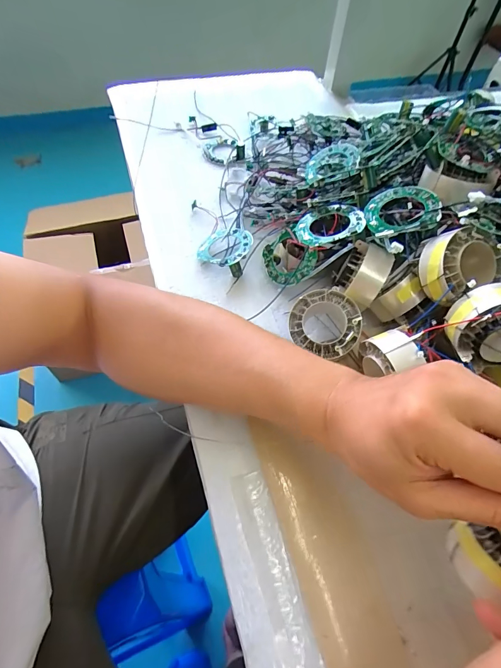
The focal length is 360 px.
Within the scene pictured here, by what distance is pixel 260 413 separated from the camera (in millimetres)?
275

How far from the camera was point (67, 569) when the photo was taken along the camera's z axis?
389 millimetres

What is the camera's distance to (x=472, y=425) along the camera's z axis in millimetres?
180

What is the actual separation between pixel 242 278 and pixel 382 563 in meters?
0.294

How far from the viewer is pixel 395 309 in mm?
350

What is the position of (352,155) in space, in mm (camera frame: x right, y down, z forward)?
(122, -214, 432)

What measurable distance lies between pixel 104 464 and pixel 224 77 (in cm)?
66.8

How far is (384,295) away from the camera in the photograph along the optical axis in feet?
1.129

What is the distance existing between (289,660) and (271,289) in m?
0.316

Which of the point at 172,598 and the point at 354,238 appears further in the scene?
the point at 172,598

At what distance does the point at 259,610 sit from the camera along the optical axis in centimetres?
25.0

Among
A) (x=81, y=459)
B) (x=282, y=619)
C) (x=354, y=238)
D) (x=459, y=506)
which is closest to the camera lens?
(x=459, y=506)

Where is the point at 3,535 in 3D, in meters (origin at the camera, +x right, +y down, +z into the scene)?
(-0.233, 0.189, 0.338)

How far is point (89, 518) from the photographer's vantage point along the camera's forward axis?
0.426 meters

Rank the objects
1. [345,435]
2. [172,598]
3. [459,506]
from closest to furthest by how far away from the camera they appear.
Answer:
[459,506], [345,435], [172,598]

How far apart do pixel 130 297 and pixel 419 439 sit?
248 mm

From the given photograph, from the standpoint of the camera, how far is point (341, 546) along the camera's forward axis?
27.1cm

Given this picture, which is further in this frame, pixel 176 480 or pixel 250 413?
pixel 176 480

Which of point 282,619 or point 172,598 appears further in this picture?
point 172,598

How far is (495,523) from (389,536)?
0.362 ft

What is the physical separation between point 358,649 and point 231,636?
62.5 cm

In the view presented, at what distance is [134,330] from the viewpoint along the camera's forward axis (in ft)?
0.983

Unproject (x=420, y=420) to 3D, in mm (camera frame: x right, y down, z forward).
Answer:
(82, 42, 173)
